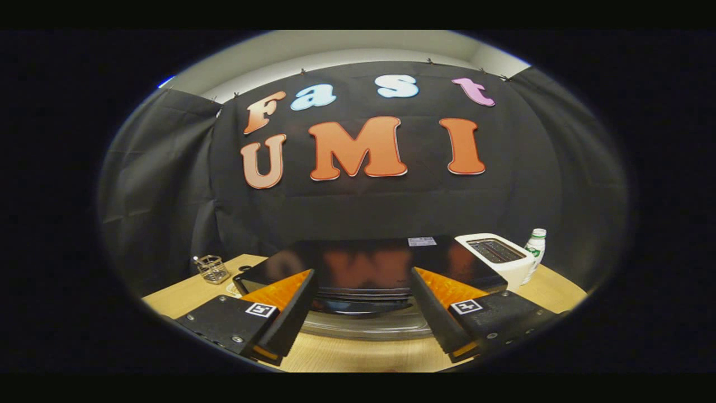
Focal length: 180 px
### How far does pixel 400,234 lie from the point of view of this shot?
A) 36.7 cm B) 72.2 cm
B) 72.2 cm

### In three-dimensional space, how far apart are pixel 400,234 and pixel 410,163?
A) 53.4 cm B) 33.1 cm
B) 33.1 cm

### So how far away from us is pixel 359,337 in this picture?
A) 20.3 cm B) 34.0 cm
A) 20.3 cm

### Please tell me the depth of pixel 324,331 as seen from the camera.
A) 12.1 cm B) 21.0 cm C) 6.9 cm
B) 21.0 cm

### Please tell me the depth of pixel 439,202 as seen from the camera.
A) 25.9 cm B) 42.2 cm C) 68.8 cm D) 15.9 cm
C) 68.8 cm

